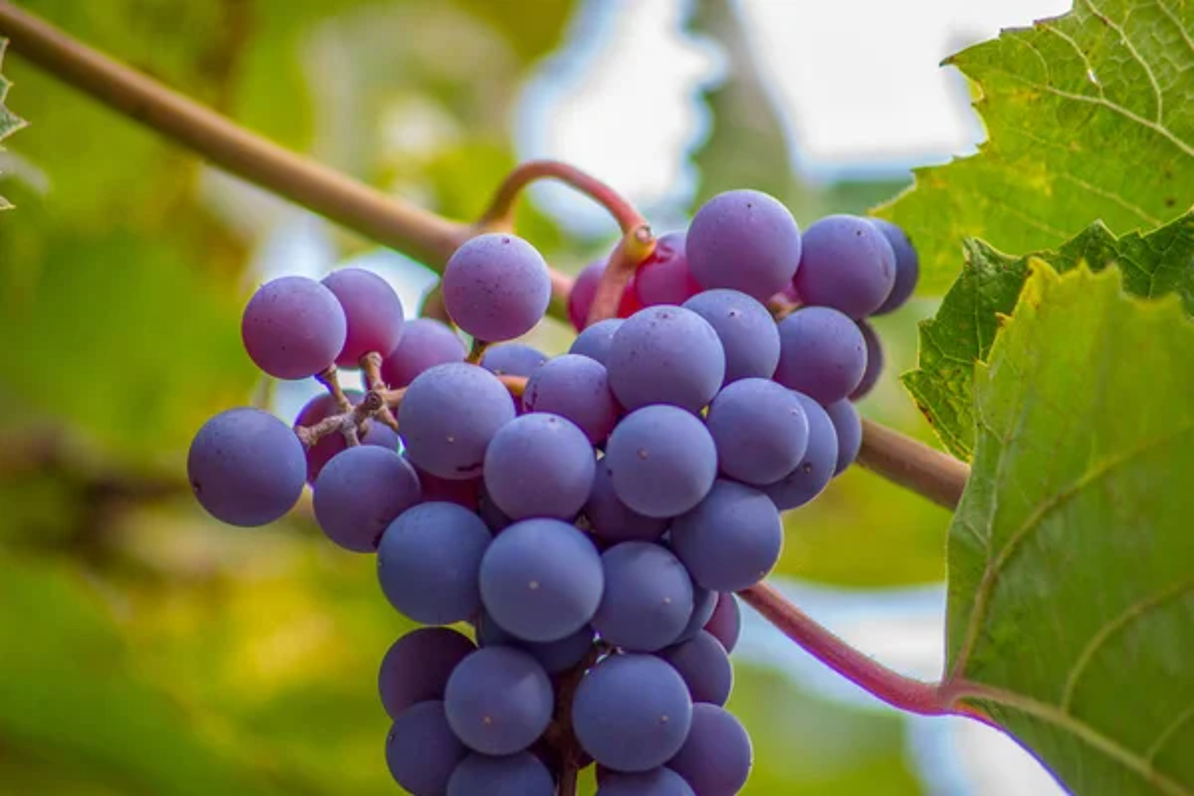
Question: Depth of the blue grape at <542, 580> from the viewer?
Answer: 262mm

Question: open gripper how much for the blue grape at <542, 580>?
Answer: 16mm

